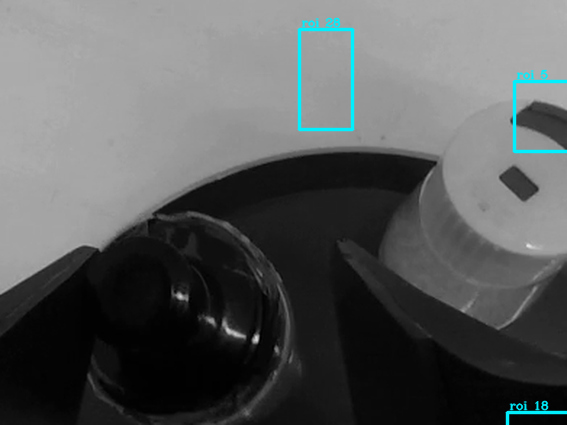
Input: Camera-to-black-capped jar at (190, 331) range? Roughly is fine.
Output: about 6 inches
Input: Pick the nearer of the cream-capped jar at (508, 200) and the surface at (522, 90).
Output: the cream-capped jar at (508, 200)
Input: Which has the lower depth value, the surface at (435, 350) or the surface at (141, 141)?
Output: the surface at (435, 350)
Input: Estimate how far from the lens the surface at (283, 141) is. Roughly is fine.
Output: about 11 inches
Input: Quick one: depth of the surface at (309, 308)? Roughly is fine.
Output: about 10 inches
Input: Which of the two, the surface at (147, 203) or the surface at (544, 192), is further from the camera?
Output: the surface at (147, 203)
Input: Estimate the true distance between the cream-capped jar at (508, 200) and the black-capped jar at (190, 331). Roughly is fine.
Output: about 4 inches
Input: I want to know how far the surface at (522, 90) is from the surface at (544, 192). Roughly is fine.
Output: about 6 inches
